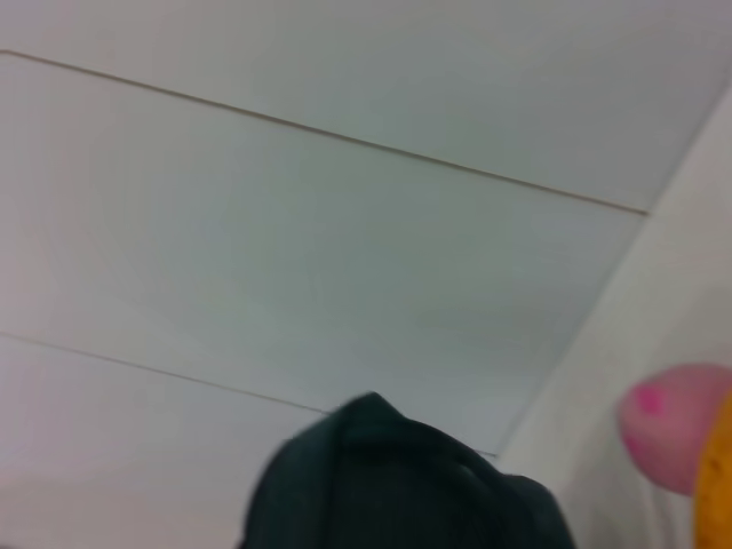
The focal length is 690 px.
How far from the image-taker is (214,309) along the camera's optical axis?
2.226 feet

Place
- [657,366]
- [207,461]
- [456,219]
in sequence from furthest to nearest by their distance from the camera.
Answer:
[207,461] > [456,219] > [657,366]

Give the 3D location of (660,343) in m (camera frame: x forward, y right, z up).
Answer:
(0.448, 0.184, -0.043)

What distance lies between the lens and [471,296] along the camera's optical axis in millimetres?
617

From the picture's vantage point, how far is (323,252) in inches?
23.60

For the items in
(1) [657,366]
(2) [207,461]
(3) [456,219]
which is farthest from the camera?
(2) [207,461]

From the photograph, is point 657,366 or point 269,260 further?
point 269,260

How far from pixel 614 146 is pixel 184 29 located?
303mm

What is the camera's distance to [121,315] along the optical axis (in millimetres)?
707

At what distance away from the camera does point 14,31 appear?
47.8cm

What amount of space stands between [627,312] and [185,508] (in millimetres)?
782

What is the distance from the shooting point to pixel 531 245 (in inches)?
22.14

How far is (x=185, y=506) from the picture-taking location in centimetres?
104.7

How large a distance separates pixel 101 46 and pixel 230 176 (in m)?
0.129

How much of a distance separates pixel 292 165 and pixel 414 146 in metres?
0.097

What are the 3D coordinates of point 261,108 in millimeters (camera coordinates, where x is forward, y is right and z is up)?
(500, -81, 121)

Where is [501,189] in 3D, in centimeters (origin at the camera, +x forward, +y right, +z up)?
(52.4, 9.7, 6.6)

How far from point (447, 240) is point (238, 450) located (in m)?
0.473

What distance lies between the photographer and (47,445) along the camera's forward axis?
970mm

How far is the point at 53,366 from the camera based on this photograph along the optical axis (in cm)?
80.6

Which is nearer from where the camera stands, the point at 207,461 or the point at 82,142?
the point at 82,142

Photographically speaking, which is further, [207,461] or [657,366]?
[207,461]

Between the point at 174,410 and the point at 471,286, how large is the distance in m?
0.430
